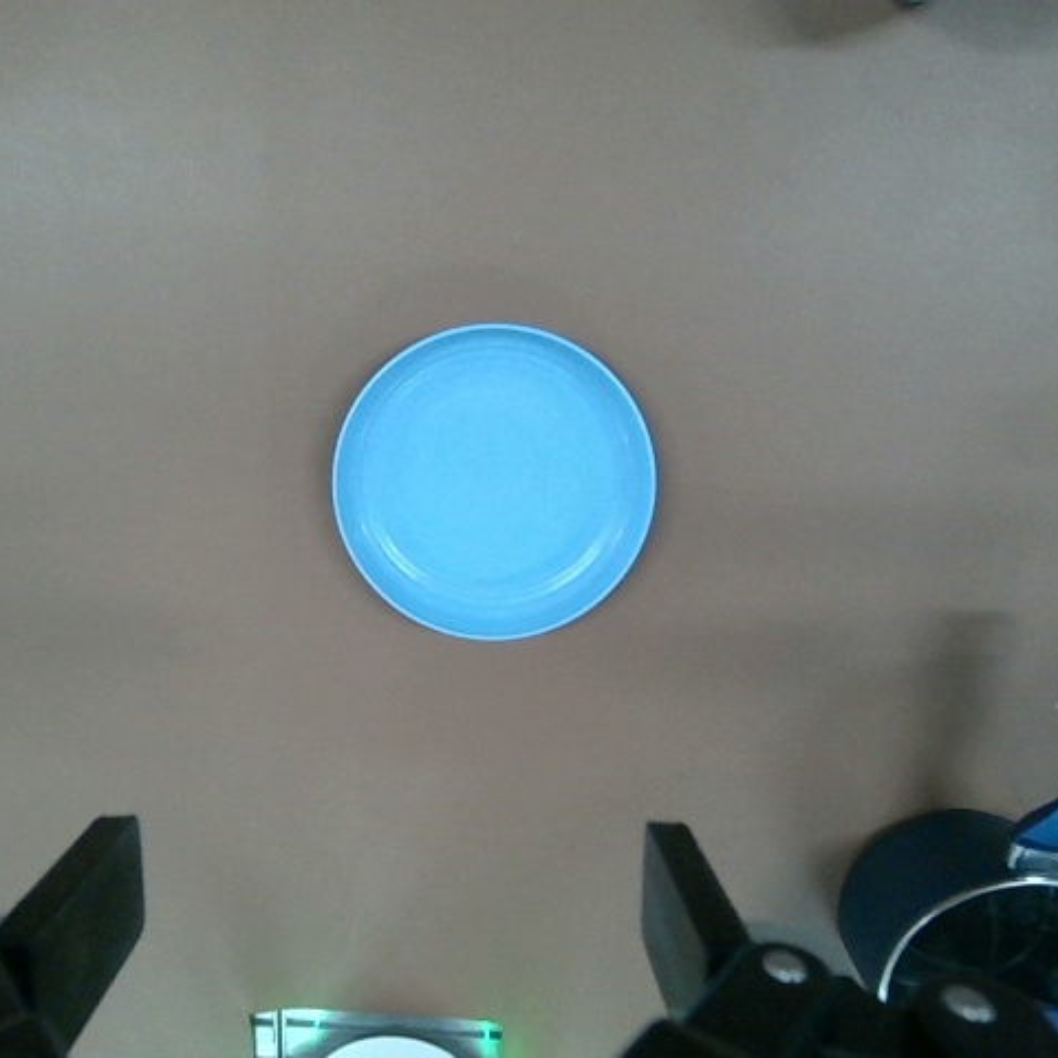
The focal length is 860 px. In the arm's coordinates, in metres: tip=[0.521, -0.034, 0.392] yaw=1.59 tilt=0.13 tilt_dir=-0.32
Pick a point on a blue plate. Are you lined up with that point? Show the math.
Blue plate: at (497, 481)
Spot straight below the gripper: (460, 480)
Error right in the image ≈ 0.023 m
Error up in the image ≈ 0.000 m
Image right, in the arm's axes = (cos(yaw), sin(yaw)) = (cos(1.59), sin(1.59)) = (-0.019, 1.000)
Image up, in the arm's axes = (-sin(yaw), cos(yaw)) = (-1.000, -0.019)
Move = error right * image right + error up * image up = 0.023 * (-0.019, 1.000) + 0.000 * (-1.000, -0.019) = (0.000, 0.023) m
Target = tip + move = (0.521, -0.034) + (0.000, 0.023) = (0.521, -0.011) m
Distance to move = sqrt(0.000^2 + 0.023^2) = 0.023 m
Lined up (within 0.02 m)? 0.023 >= 0.02, so no
